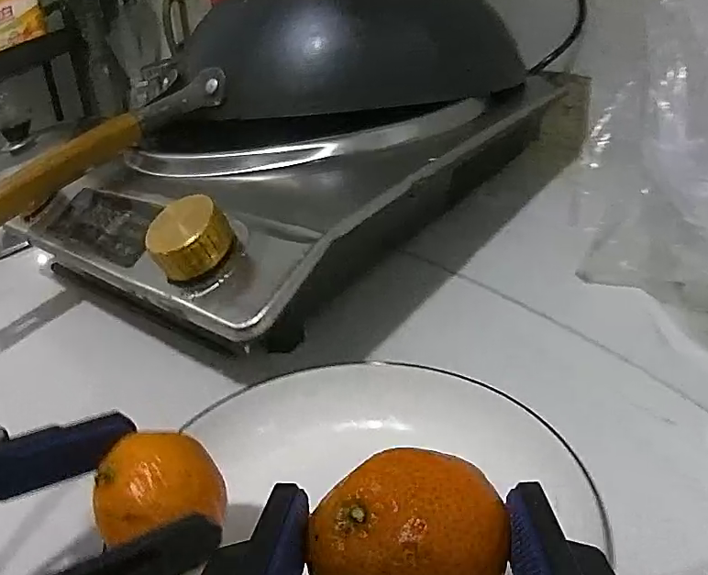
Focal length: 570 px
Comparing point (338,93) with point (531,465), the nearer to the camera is point (531,465).
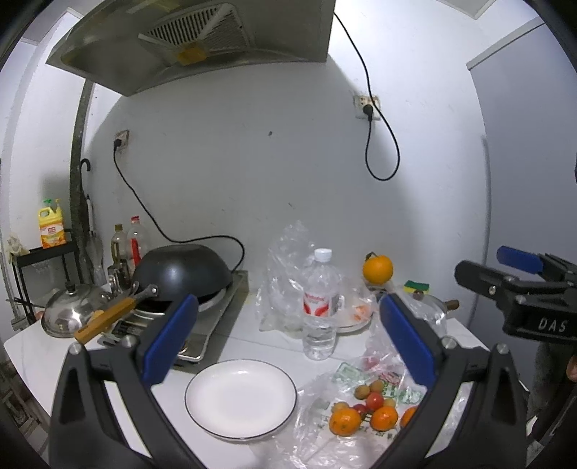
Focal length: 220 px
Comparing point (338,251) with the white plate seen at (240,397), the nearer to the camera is the white plate seen at (240,397).
